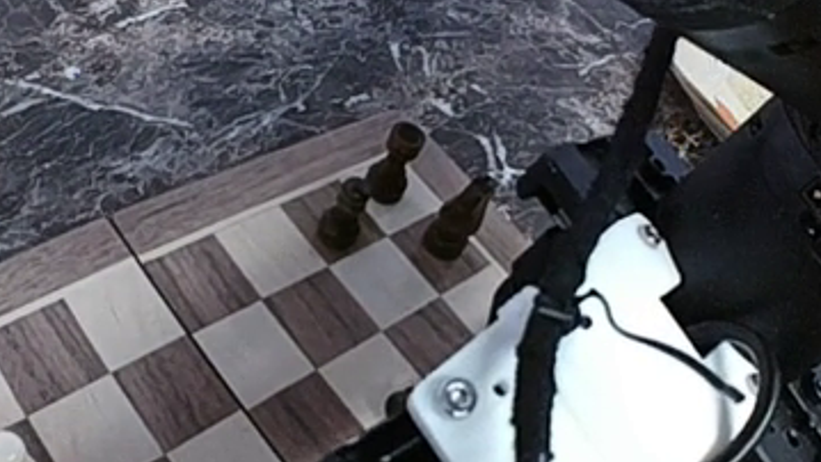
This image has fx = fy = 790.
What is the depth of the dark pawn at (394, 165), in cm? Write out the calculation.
Physical span ~ 3.4 cm
Edges: (376, 202), (414, 126)
Apparent span = sqrt((414 - 376)**2 + (202 - 126)**2) = 85 px
Distance from the camera = focal length * physical span / apparent span = 790 * 3.4 / 85 = 31.6 cm
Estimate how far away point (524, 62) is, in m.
0.45
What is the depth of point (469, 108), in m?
0.40
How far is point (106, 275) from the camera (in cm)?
24.5
